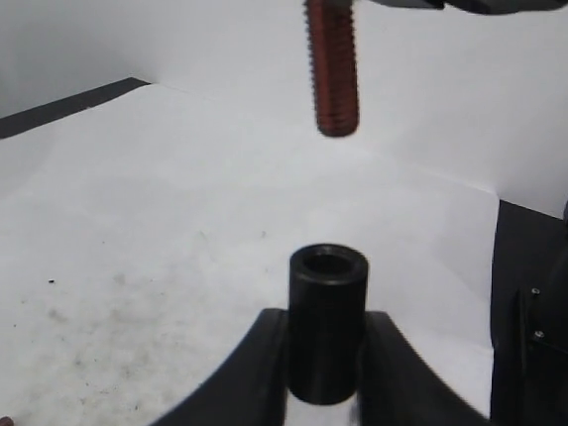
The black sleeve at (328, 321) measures 0.7 inches across.
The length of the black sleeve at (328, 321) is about 1.5 inches.
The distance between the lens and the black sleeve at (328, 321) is 4.2 inches.
